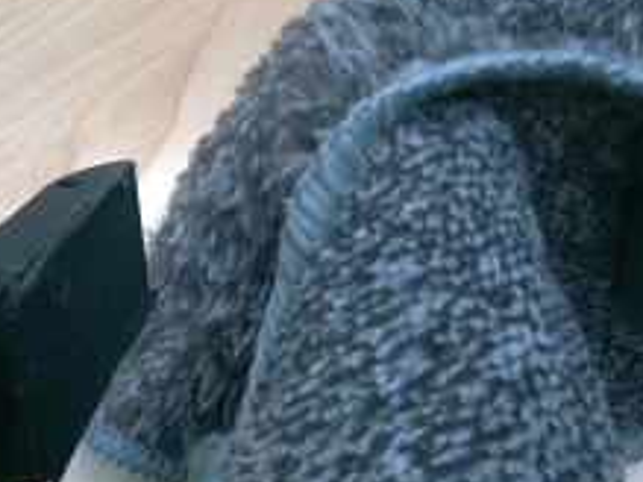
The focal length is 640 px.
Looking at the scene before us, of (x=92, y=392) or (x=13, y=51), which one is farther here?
(x=13, y=51)

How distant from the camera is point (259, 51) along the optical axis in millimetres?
182

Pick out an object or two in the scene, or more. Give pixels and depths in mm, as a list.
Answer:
- grey sock (482, 248): 75 mm

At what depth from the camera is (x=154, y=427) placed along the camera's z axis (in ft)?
0.348

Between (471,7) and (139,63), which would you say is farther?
(139,63)

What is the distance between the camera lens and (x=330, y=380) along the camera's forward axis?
69 millimetres

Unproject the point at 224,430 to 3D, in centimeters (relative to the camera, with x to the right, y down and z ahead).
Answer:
(-1.5, 3.0, 10.3)

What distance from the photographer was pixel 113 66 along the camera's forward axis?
177 mm

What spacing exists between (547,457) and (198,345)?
58 millimetres

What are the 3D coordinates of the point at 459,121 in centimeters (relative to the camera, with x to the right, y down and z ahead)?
(1.9, -1.6, 8.5)

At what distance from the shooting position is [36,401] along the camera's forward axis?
0.070 m

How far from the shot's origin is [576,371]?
0.232 ft

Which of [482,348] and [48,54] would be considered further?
[48,54]

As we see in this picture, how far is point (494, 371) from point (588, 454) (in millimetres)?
13

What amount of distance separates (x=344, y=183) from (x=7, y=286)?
41 mm

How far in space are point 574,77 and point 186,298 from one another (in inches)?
2.66

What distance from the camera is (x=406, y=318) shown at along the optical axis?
0.230 feet

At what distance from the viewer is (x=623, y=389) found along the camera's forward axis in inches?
4.15
